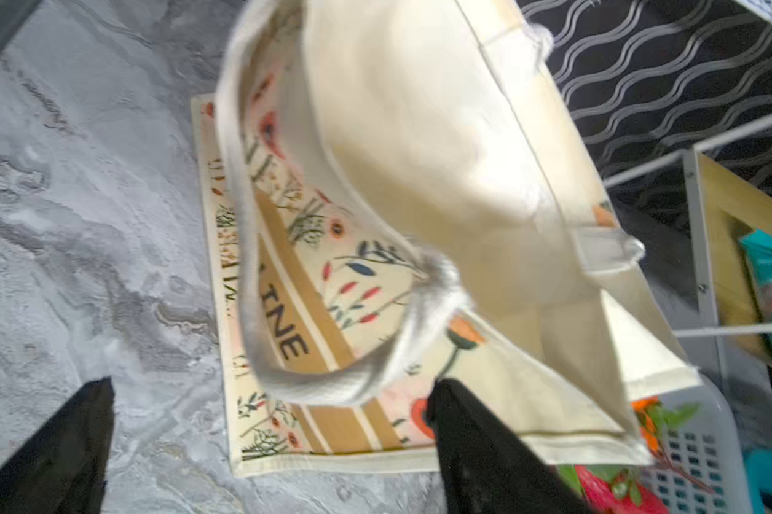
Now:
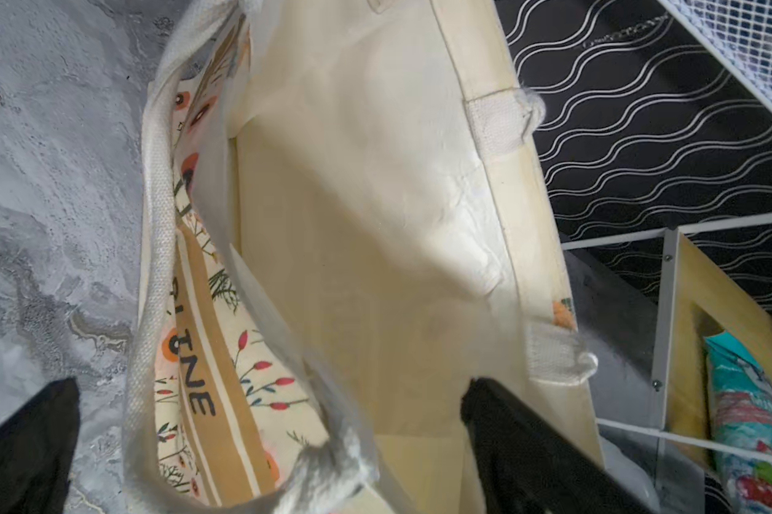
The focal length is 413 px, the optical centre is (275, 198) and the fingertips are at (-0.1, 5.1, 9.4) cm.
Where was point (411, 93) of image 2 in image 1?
[432, 49]
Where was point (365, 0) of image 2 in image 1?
out of view
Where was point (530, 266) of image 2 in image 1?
[565, 181]
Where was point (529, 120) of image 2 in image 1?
[540, 49]
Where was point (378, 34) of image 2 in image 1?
[395, 5]
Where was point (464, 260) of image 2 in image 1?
[504, 190]
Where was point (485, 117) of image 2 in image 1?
[501, 56]
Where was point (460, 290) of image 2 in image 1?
[505, 219]
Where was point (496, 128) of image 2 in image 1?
[512, 62]
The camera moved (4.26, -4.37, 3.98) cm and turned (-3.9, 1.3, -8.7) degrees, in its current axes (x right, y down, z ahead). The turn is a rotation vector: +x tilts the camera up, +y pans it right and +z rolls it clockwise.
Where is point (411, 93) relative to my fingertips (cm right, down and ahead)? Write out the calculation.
Match in image 1: (432, 49)
Lens distortion: small, but non-square pixels can throw off triangulation
Depth by eye ~ 26.9 cm
Right of the camera ~ 8.9 cm
Down from the camera ~ -6.4 cm
From the fingertips = (right, down, depth) - fingertips = (8.9, -6.4, 26.9) - (-0.1, 5.1, 9.4) = (9.0, -11.5, 17.5) cm
Between the fingers? no
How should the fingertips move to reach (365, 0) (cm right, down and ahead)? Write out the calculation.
Match in image 1: out of view, so can't triangulate
Depth by eye ~ 24.1 cm
Right of the camera ~ 5.3 cm
Down from the camera ~ -10.8 cm
From the fingertips = (right, down, depth) - fingertips = (5.3, -10.8, 24.1) - (-0.1, 5.1, 9.4) = (5.4, -15.9, 14.7) cm
Between the fingers? no
